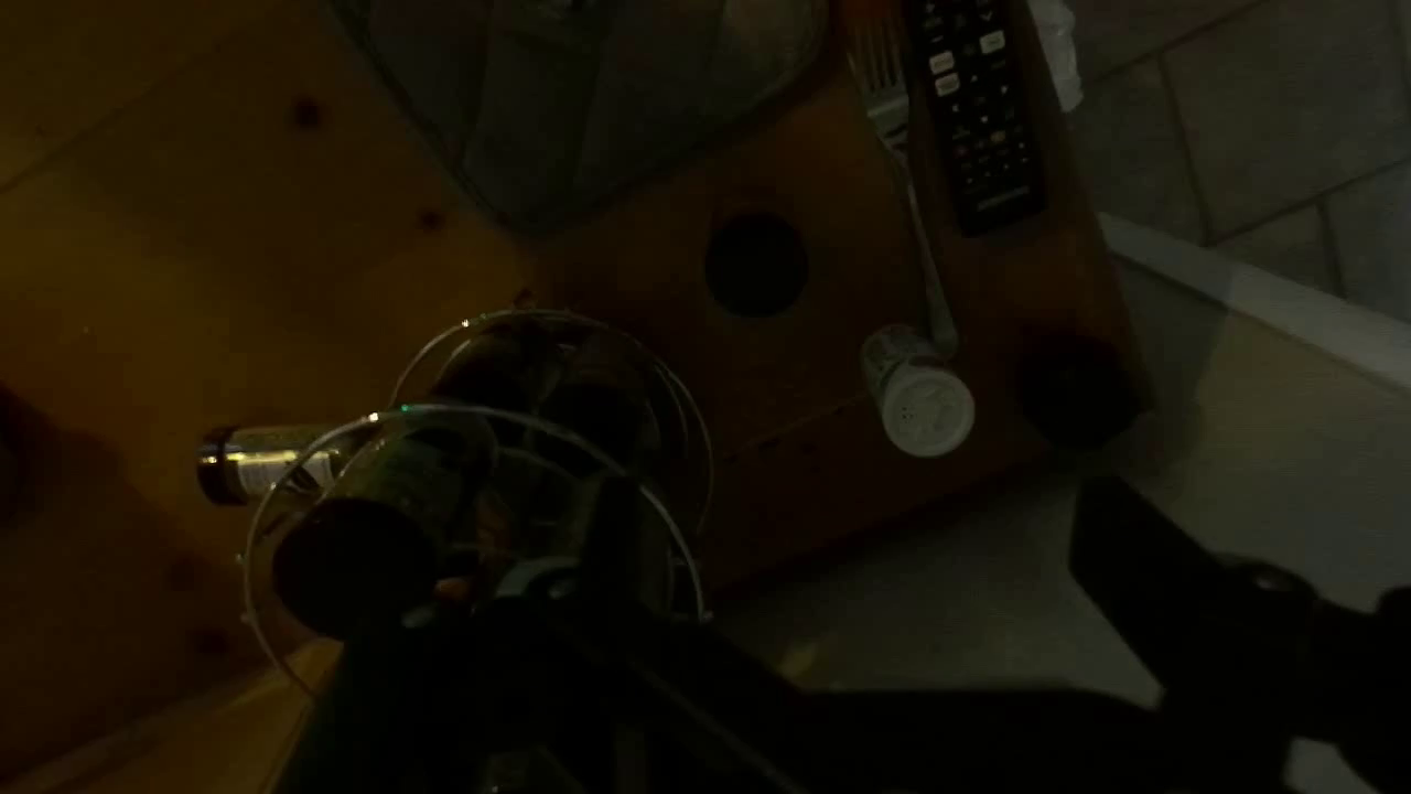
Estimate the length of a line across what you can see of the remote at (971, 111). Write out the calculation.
True span ≈ 4.4 cm
Edge pixels: (932, 120), (1027, 99)
Span in the image = sqrt((1027 - 932)^2 + (120 - 99)^2) = 97 px
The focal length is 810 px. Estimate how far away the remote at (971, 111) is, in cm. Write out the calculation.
Distance = focal length * true span / span in the image = 810 * 4.4 / 97 = 36.7 cm
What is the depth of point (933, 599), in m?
0.454
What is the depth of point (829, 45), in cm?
39.2
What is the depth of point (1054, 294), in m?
0.440
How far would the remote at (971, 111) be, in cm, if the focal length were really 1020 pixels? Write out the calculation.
Distance = focal length * true span / span in the image = 1020 * 4.4 / 97 = 46.3 cm
